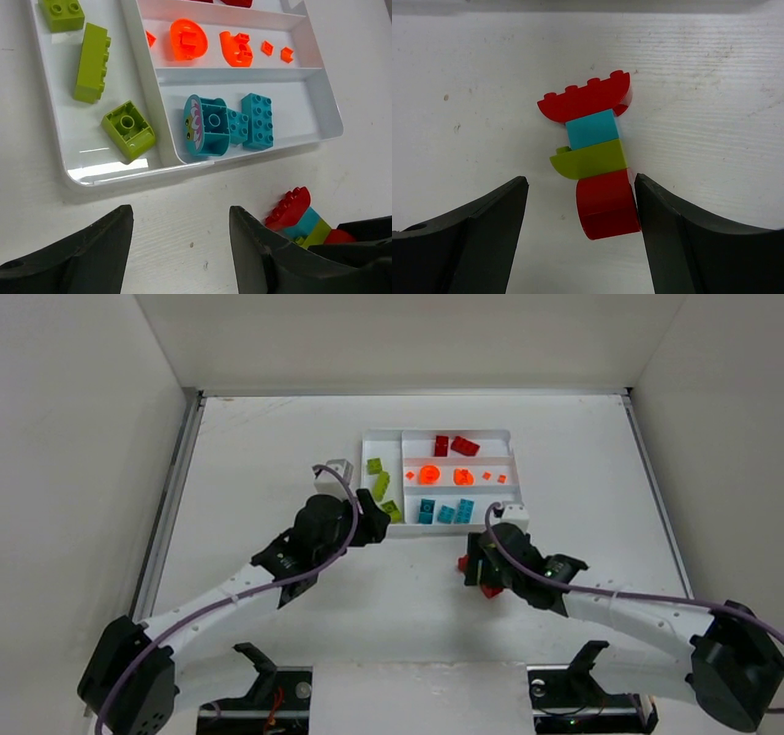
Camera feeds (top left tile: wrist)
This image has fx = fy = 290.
The distance from the camera to the white compartmented plastic tray at (x=143, y=173) is 24.4 cm.
The side of the gripper that the white compartmented plastic tray at (x=143, y=173) is on is the left.
